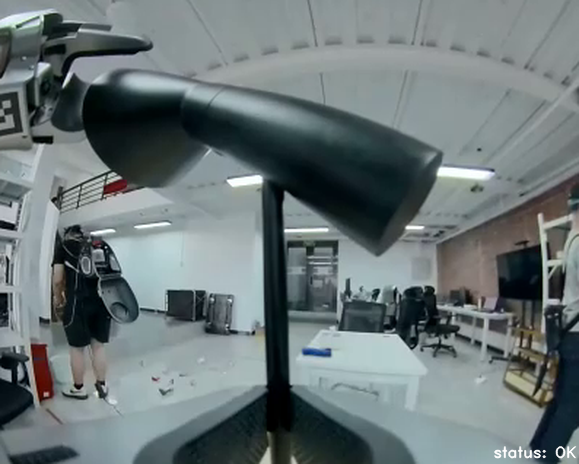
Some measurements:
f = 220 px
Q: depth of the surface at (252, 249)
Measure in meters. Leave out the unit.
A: 4.58
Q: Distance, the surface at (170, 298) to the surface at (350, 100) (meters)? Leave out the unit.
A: 4.71
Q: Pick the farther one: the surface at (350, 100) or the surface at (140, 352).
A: surface at (140, 352)
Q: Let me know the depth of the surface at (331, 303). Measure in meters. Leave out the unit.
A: 4.70
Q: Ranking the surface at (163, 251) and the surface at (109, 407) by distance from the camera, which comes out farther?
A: surface at (163, 251)
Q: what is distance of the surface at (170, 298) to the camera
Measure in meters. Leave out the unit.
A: 4.24
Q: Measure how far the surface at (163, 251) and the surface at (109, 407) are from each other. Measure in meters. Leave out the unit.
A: 4.13
